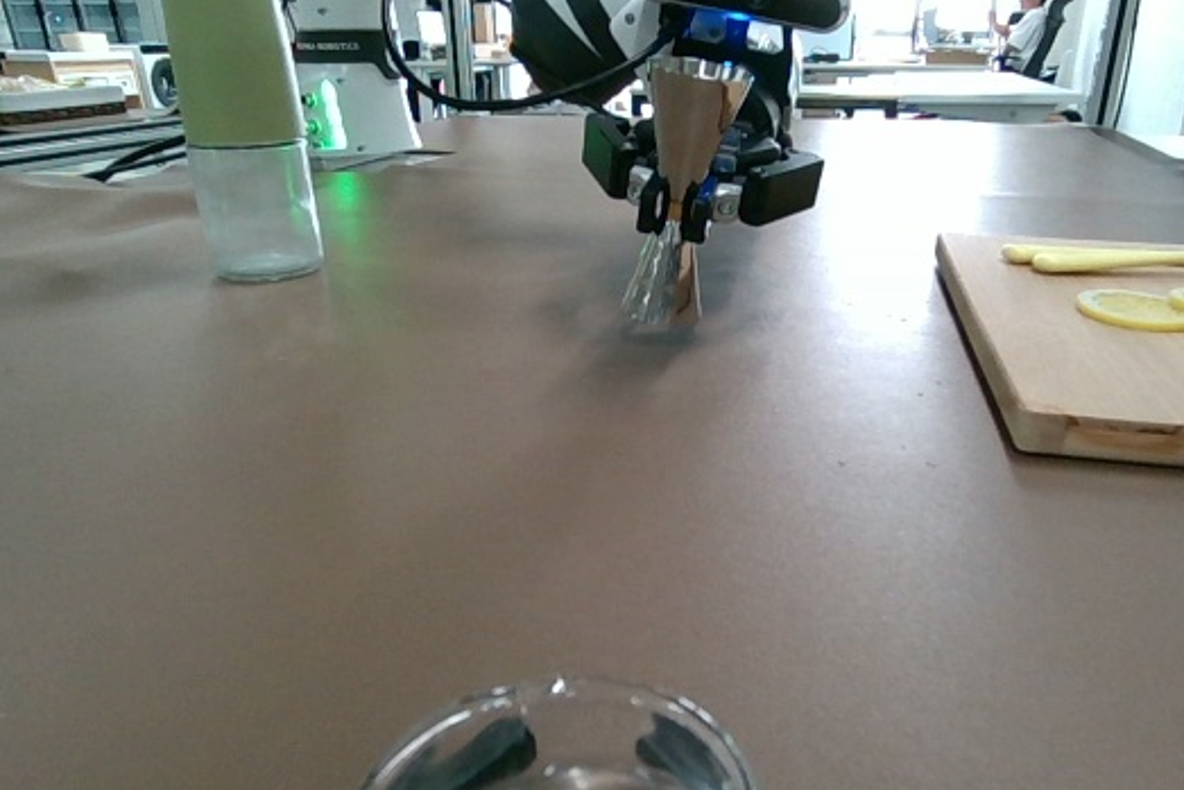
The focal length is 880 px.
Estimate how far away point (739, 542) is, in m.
0.27
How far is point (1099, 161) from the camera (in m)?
1.07
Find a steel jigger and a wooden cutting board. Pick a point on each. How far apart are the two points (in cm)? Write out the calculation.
Steel jigger: at (700, 93), depth: about 39.7 cm
Wooden cutting board: at (1087, 388), depth: about 33.8 cm
Difference in the image plane: about 20.1 cm
Depth difference = 39.7 - 33.8 = 5.9 cm
Straight-line distance = sqrt(difference in the image plane^2 + depth difference^2) = sqrt(20.1^2 + 5.9^2) = 20.9 cm
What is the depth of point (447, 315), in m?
0.48
